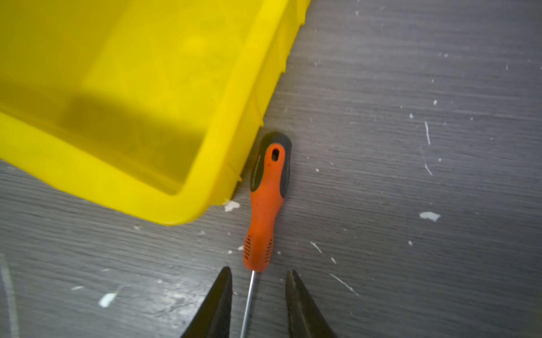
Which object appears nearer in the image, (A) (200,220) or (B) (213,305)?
(B) (213,305)

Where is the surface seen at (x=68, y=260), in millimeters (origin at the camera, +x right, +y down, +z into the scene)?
(-147, 66, 142)

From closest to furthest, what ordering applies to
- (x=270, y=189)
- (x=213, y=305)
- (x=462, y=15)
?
(x=213, y=305)
(x=270, y=189)
(x=462, y=15)

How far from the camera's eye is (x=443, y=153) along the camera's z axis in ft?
0.421

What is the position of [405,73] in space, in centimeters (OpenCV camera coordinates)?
(10.7, -6.7, 14.3)

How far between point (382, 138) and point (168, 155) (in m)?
0.157

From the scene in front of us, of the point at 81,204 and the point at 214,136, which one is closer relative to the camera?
the point at 214,136

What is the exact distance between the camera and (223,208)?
138 mm

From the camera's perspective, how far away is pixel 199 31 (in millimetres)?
161

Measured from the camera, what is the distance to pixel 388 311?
115mm

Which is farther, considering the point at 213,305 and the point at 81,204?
the point at 81,204

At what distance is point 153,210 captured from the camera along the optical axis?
0.249 feet

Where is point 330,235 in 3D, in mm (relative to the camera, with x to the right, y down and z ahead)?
(45, 42, 127)

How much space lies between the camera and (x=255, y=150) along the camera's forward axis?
0.142 meters

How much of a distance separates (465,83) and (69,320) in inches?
12.74

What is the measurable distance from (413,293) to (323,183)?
0.264ft

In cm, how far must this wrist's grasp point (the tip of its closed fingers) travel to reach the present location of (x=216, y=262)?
5.0

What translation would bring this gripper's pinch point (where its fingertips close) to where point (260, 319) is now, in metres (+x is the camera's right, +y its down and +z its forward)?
(-0.001, 0.041, 0.028)

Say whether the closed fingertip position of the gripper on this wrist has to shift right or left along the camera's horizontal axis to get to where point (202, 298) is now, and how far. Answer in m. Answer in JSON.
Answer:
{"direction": "left", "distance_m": 0.040}

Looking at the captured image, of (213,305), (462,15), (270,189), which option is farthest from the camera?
(462,15)

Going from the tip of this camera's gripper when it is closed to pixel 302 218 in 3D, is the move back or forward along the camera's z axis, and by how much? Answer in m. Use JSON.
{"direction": "forward", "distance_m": 0.036}

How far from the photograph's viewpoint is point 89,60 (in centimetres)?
15.8

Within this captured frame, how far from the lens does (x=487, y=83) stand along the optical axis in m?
0.134

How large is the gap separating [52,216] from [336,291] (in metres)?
0.220

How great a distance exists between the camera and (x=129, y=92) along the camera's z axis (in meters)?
0.156

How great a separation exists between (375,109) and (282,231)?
10.7 centimetres

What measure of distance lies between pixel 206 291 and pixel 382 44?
0.710 ft
